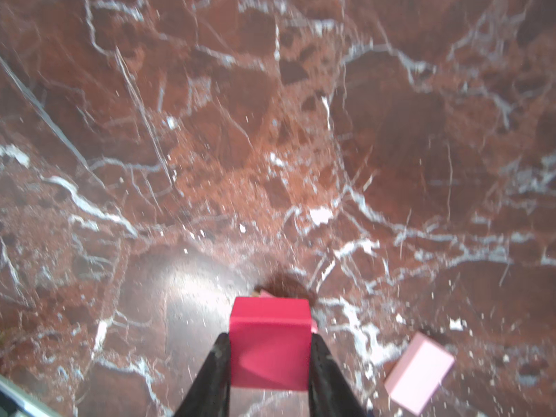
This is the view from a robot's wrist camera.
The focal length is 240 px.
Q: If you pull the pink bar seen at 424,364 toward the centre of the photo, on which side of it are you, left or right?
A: left
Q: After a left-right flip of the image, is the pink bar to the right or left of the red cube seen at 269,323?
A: left
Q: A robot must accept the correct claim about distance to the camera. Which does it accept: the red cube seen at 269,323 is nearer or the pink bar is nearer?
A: the red cube is nearer
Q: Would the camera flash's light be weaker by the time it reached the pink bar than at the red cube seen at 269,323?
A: yes
